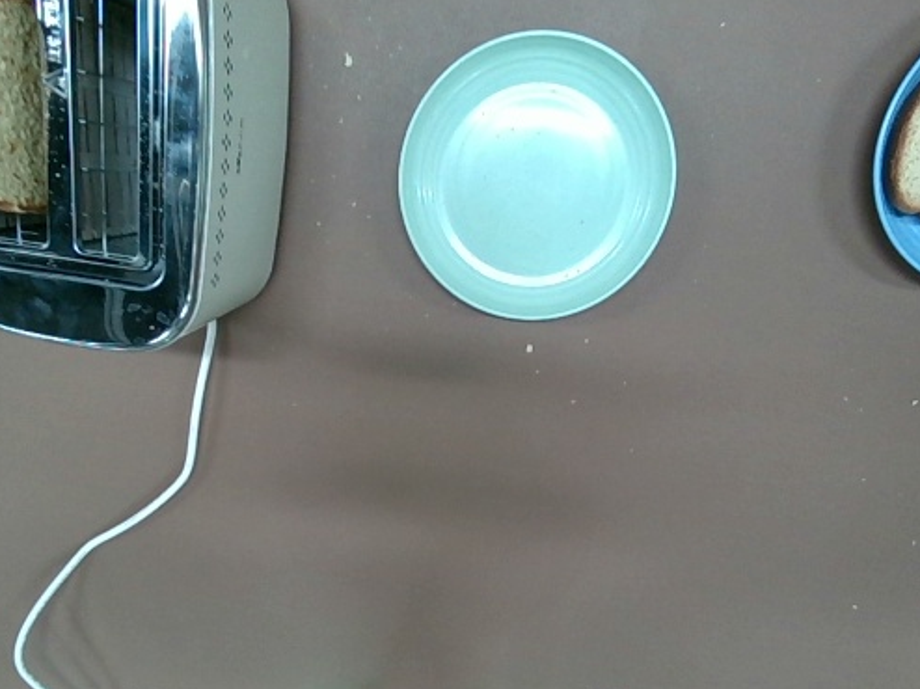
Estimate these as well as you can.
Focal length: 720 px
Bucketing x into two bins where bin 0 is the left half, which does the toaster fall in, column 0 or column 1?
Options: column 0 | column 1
column 0

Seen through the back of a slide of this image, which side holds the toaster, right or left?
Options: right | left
right

